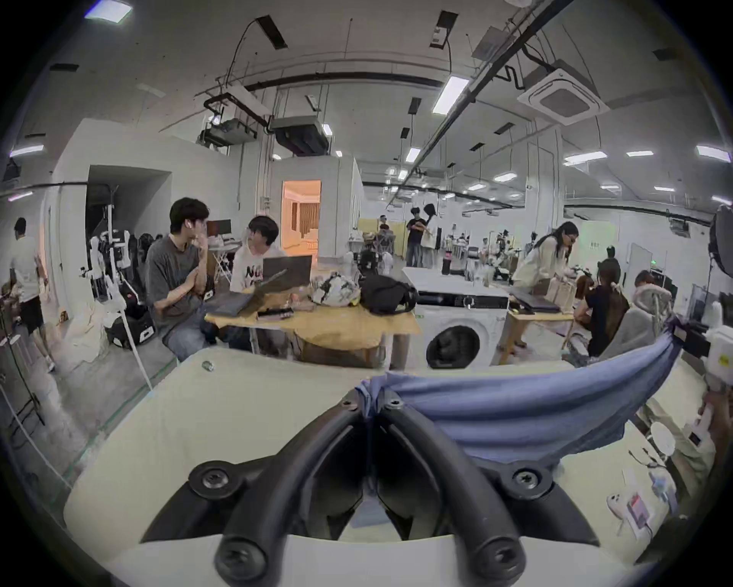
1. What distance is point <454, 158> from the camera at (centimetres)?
670.6
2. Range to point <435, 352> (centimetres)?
122.4
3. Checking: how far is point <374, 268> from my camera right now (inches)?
91.2
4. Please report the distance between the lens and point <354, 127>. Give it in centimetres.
566.5
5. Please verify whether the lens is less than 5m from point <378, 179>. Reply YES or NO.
NO.
